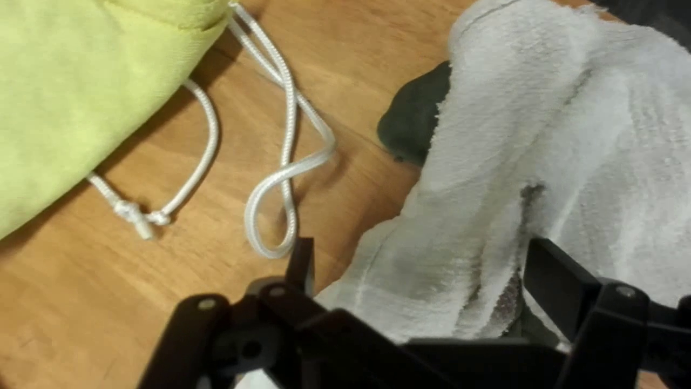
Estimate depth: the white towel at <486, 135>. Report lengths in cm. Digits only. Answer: 18.2
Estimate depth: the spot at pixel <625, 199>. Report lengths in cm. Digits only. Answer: 16.5
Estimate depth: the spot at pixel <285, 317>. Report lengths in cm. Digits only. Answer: 10.3
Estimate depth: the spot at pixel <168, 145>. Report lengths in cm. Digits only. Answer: 25.2
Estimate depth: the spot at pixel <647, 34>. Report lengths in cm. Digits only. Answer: 20.8
